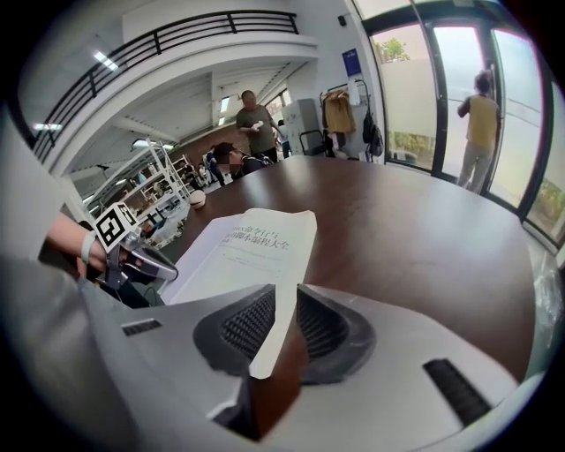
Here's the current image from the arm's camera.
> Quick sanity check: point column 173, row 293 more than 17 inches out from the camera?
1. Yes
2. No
2. No
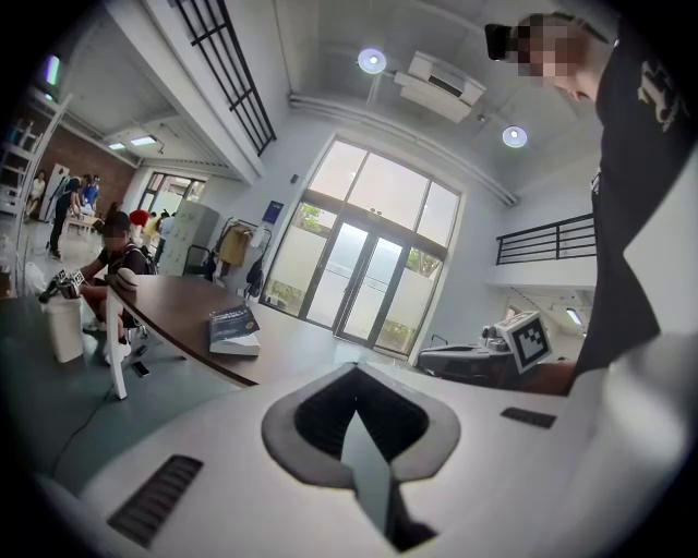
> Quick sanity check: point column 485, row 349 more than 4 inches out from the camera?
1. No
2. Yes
2. Yes
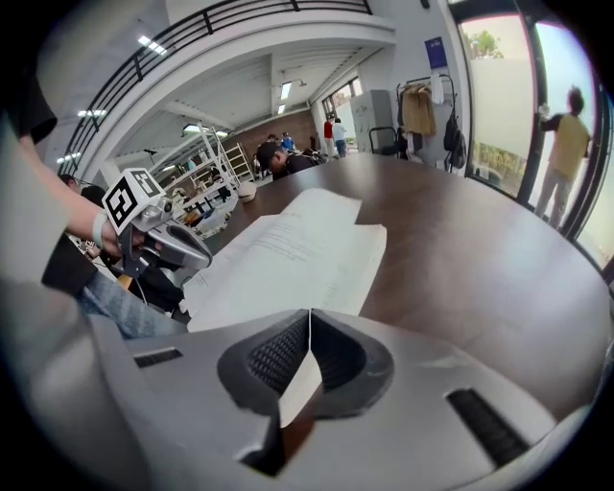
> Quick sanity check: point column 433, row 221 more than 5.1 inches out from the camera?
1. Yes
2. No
1. Yes
